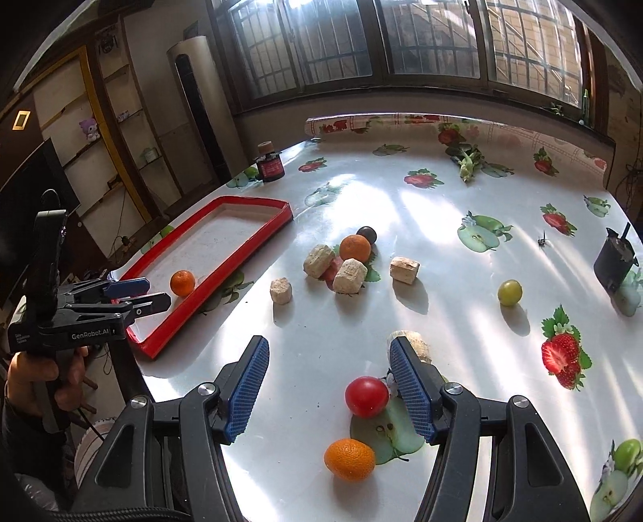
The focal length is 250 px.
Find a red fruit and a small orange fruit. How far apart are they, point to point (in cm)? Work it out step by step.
Red fruit: at (447, 136), depth: about 51.2 cm
Small orange fruit: at (353, 247), depth: about 27.2 cm
Offset across the image: about 43.4 cm
Depth offset = 51.2 - 27.2 = 24.0 cm
Distance = sqrt(offset across the image^2 + depth offset^2) = sqrt(43.4^2 + 24.0^2) = 49.6 cm
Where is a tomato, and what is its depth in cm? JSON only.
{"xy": [367, 394], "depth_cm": 16.0}
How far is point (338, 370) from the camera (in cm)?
20.4
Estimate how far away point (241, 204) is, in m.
0.445
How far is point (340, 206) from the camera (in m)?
0.387
